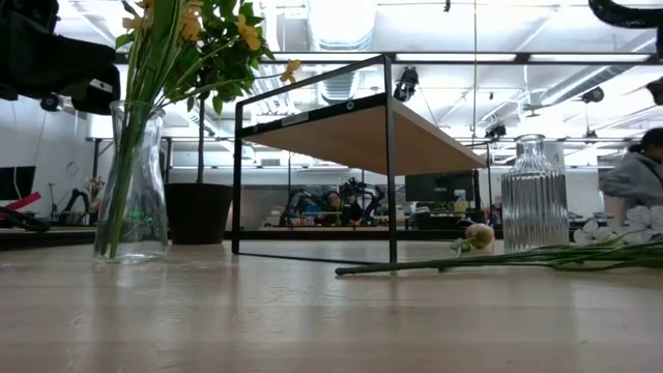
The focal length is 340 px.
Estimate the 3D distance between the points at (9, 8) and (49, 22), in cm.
3.7
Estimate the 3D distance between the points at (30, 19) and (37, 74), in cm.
8.5
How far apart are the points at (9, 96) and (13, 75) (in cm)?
8.7
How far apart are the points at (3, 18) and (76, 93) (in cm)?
8.4
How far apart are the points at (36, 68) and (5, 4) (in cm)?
7.6
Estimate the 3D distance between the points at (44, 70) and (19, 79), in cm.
2.0
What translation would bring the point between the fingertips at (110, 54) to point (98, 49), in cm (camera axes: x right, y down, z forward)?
-0.8, -0.3, -0.5
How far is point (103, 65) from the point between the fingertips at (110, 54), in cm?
1.4
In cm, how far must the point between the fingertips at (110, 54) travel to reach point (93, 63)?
1.7
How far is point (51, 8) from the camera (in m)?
0.357
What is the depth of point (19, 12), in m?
0.331
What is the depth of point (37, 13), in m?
0.347
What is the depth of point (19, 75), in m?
0.300
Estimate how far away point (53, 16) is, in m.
0.360
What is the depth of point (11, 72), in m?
0.295
